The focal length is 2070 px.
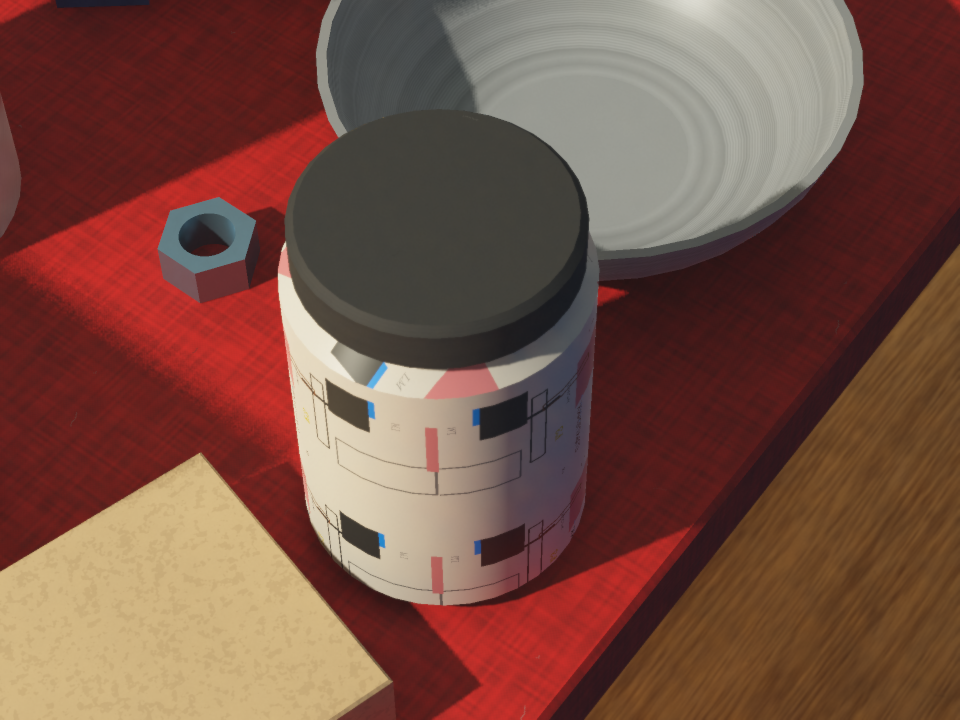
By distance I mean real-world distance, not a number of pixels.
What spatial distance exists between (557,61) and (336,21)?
0.080 m

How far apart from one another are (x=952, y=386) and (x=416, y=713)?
1075mm

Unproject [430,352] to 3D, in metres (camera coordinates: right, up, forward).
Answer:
(-0.011, 0.002, 0.451)

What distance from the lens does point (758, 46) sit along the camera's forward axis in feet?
2.084

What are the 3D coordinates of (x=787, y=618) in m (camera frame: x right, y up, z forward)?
(0.209, -0.176, 1.408)

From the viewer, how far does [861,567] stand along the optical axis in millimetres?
1432

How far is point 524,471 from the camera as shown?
0.492m

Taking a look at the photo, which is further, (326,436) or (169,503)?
(169,503)

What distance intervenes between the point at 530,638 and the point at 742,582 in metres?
0.914

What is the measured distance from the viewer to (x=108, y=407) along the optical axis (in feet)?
1.890

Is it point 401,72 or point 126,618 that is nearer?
point 126,618

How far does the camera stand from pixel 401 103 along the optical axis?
0.627m

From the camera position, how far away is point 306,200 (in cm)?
46.9

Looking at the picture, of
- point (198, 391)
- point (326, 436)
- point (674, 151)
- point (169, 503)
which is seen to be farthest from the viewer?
point (674, 151)

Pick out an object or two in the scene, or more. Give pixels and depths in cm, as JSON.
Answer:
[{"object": "nut", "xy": [205, 231], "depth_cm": 60.7}, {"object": "jar", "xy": [441, 352], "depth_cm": 45.1}]

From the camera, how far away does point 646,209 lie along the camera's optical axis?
61.4 centimetres

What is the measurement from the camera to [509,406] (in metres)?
0.468

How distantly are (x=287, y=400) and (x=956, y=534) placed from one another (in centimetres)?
96.0
